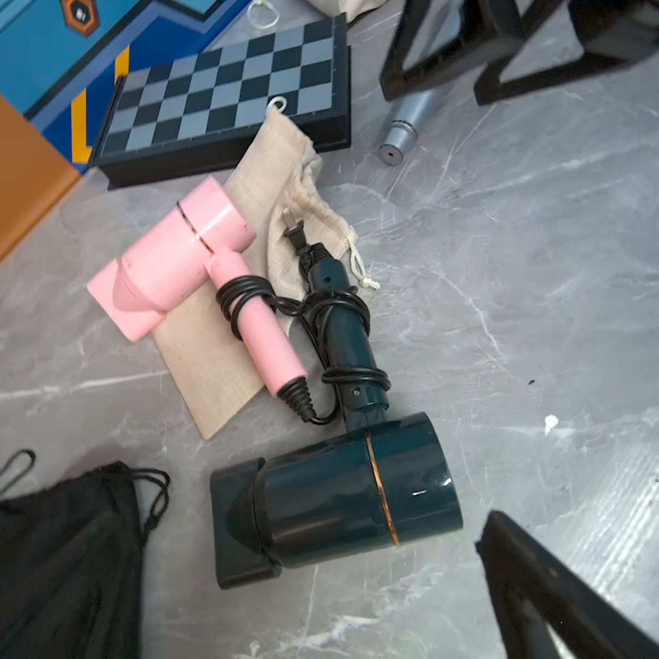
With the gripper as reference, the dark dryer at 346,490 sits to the right.
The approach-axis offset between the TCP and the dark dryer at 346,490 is 8.8cm.
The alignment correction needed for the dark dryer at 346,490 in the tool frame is 2.5cm right and 8.9cm down.
